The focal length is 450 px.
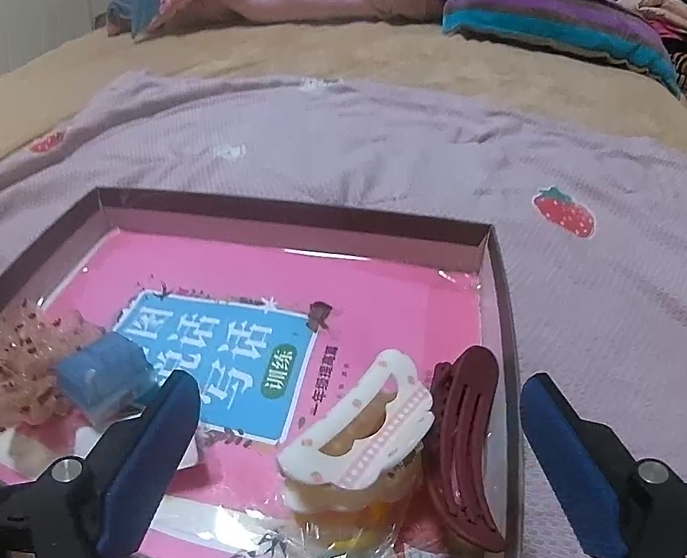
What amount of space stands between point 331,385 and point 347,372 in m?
0.012

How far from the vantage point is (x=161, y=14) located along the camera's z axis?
3.407 ft

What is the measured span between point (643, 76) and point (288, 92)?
873 mm

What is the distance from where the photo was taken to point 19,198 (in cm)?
34.0

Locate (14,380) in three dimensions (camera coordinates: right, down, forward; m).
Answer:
(-0.170, 0.054, 0.181)

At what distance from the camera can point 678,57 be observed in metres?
0.983

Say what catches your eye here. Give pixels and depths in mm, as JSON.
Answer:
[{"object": "sheer pink bow", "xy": [8, 364], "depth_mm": 188}, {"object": "small blue box", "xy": [102, 372], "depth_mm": 192}, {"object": "shallow box", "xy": [502, 306], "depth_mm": 226}, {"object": "dark red hair clip", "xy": [466, 444], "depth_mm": 178}]

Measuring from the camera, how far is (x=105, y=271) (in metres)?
0.290

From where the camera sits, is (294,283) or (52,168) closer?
(294,283)

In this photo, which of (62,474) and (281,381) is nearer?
(62,474)

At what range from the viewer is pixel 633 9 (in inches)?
40.07

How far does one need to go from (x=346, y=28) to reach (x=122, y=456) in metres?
1.123

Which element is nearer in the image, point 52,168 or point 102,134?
point 52,168

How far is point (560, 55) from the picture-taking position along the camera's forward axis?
86.4 centimetres

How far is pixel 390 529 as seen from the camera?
0.154m

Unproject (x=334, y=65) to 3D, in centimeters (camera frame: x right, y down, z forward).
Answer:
(-1.8, -35.8, 69.3)

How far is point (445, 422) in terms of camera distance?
18.2 cm

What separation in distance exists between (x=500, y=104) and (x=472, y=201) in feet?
0.950
